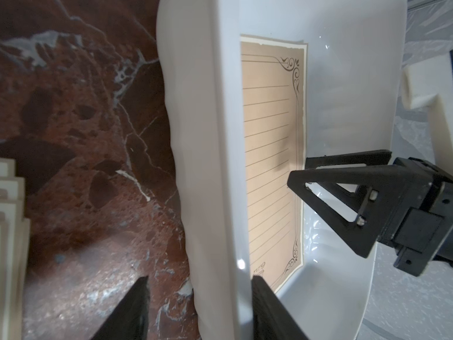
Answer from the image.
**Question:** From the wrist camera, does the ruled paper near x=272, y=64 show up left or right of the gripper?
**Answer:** right

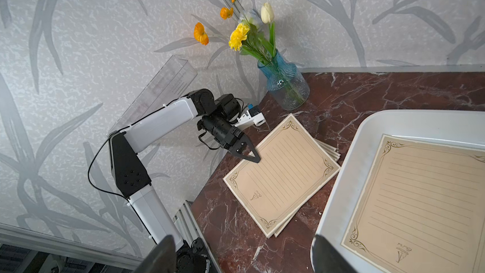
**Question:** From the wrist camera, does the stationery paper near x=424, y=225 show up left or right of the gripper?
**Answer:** right

